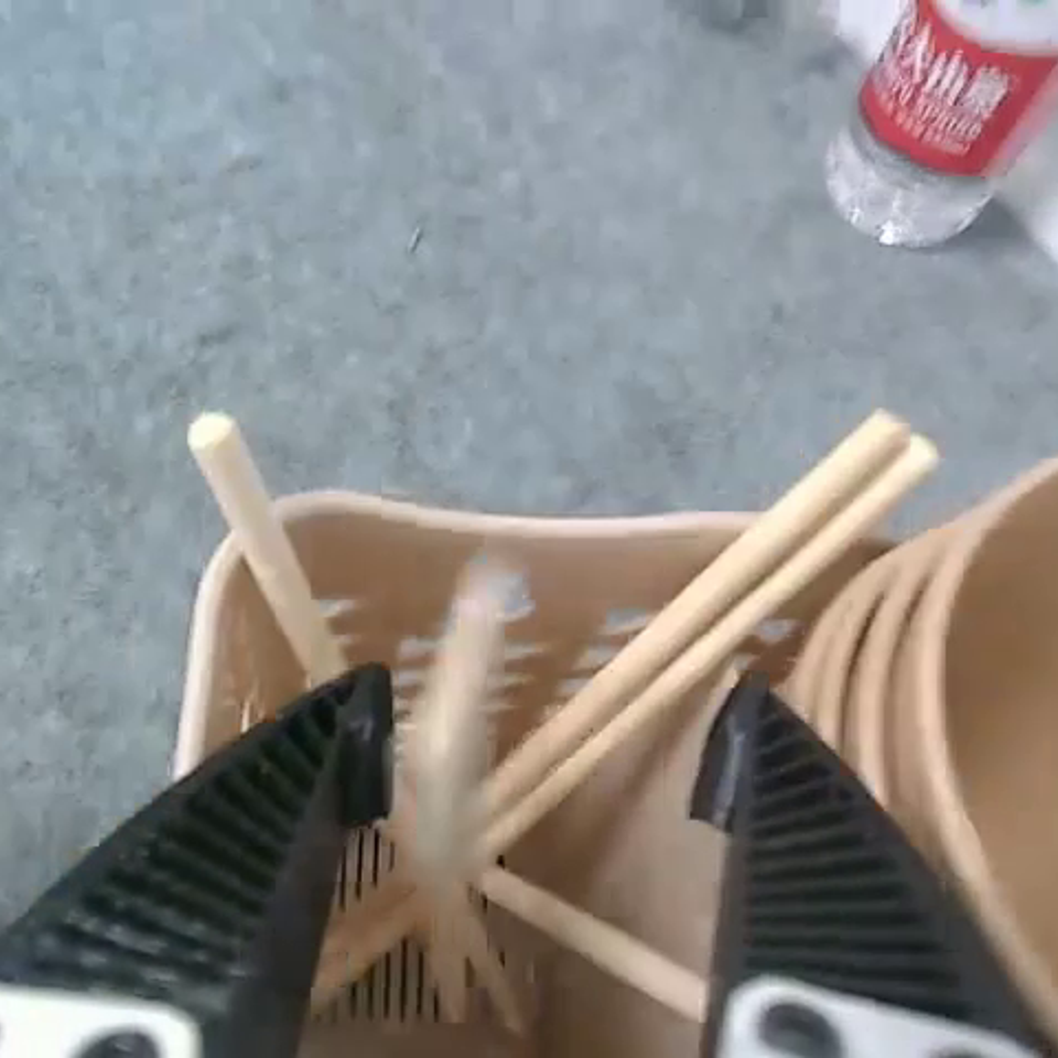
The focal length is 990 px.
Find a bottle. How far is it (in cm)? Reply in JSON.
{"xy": [964, 82], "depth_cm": 35.4}
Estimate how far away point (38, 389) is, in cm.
33.3
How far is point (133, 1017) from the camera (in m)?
0.072
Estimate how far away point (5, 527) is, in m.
0.308
